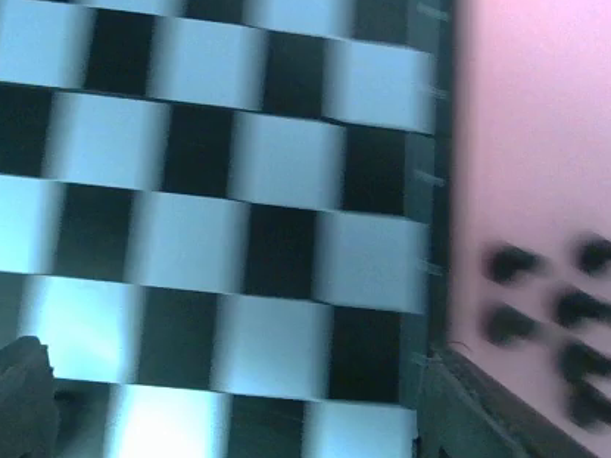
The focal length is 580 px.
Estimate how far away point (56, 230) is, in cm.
19.2
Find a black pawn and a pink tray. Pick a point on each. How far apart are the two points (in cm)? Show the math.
Black pawn: pixel (507, 262), depth ≈ 21.0 cm
Pink tray: pixel (576, 145), depth ≈ 22.9 cm
Difference in the image plane ≈ 5.8 cm
Depth difference = 22.9 − 21.0 = 1.9 cm
Total distance = √(difference in the image plane² + depth difference²) = √(5.8² + 1.9²) = 6.1 cm
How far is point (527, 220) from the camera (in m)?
0.221
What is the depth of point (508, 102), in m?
0.230
